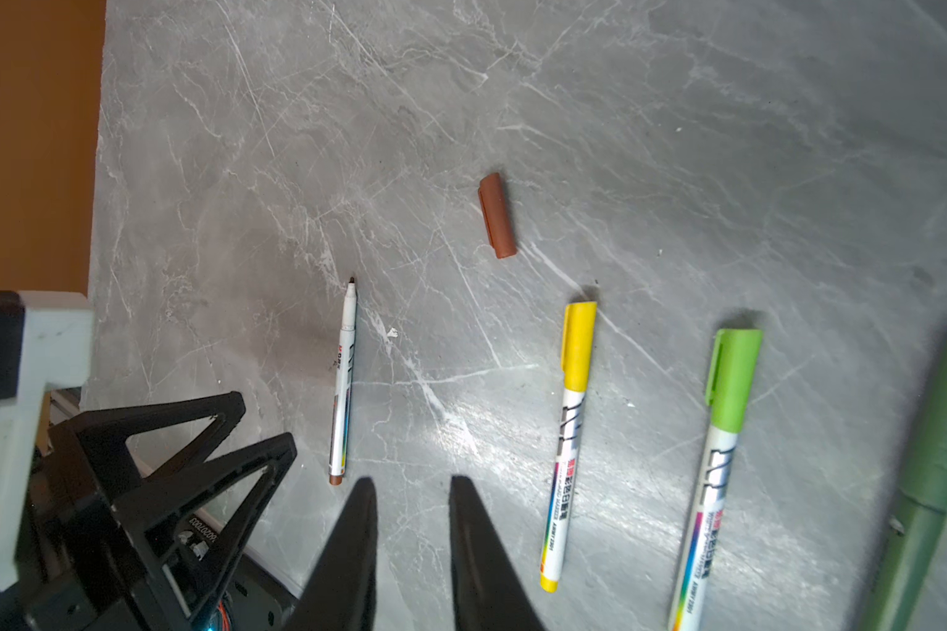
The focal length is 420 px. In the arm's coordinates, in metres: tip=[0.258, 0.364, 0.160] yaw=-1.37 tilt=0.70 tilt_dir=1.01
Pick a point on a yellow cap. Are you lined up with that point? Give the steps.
Yellow cap: at (580, 312)
Spot straight below the gripper: (550, 362)
Error right in the picture ≈ 0.017 m
Error up in the picture ≈ 0.026 m
Picture right, in the arm's axes = (cos(yaw), sin(yaw)) = (cos(-1.37), sin(-1.37)) = (0.199, -0.980)
Picture up, in the arm's axes = (-sin(yaw), cos(yaw)) = (0.980, 0.199)
Move = error right × picture right + error up × picture up = 0.017 × (0.199, -0.980) + 0.026 × (0.980, 0.199) = (0.029, -0.011) m
Target = tip + move = (0.258, 0.364) + (0.029, -0.011) = (0.287, 0.353) m
Distance to move = √(0.029² + (-0.011)²) = 0.031 m
Lined up (within 0.02 m)? 0.031 ≥ 0.02, so no
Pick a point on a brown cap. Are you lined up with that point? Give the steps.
Brown cap: at (502, 240)
Spot straight below the gripper: (550, 362)
Error right in the picture ≈ -0.023 m
Error up in the picture ≈ 0.060 m
Picture right, in the arm's axes = (cos(yaw), sin(yaw)) = (cos(-1.37), sin(-1.37)) = (0.199, -0.980)
Picture up, in the arm's axes = (-sin(yaw), cos(yaw)) = (0.980, 0.199)
Move = error right × picture right + error up × picture up = -0.023 × (0.199, -0.980) + 0.060 × (0.980, 0.199) = (0.054, 0.034) m
Target = tip + move = (0.258, 0.364) + (0.054, 0.034) = (0.312, 0.398) m
Distance to move = √(0.054² + 0.034²) = 0.064 m
Lined up (within 0.02 m)? 0.064 ≥ 0.02, so no
